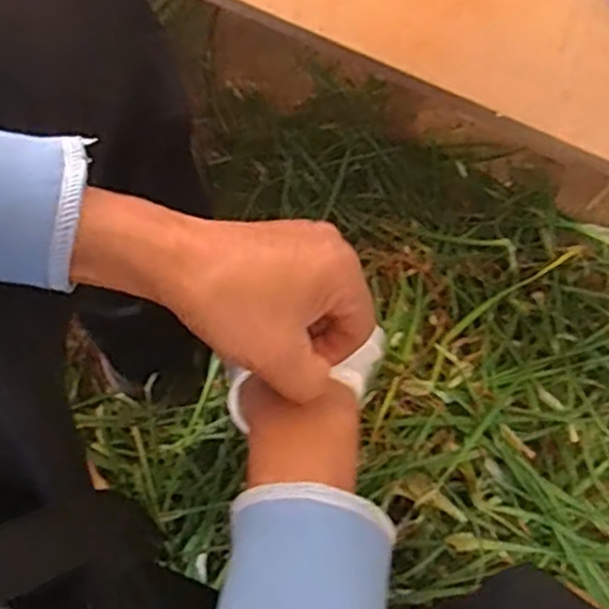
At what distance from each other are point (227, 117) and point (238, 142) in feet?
0.096

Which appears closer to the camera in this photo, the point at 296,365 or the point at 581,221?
the point at 296,365

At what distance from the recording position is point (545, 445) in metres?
0.625

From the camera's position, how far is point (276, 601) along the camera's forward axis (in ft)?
0.930

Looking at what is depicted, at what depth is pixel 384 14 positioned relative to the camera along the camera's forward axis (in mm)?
478

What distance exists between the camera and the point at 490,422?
56.2 centimetres

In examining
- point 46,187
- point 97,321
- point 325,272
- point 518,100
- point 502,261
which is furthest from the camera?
point 502,261

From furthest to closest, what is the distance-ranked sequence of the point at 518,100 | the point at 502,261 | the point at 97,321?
the point at 502,261, the point at 97,321, the point at 518,100

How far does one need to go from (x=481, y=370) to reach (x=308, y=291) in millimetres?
306

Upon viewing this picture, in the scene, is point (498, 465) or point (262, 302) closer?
point (262, 302)

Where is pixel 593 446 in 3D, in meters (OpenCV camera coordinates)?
(0.270, 0.133, 0.646)

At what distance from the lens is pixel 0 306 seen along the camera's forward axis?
37.2 cm

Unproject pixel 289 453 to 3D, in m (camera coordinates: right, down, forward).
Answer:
(-0.006, 0.069, 0.337)

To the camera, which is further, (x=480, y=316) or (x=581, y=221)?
(x=581, y=221)

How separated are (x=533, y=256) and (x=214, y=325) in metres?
0.461

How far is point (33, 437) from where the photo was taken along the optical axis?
1.258 ft

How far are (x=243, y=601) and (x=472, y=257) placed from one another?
1.482ft

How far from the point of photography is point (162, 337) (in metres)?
0.637

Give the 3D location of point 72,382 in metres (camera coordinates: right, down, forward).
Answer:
(-0.224, 0.075, 0.732)

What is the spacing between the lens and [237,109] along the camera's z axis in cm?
78.9

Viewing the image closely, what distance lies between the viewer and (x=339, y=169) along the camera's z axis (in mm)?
742

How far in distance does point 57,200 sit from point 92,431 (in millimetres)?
466

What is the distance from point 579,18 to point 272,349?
32.7 centimetres
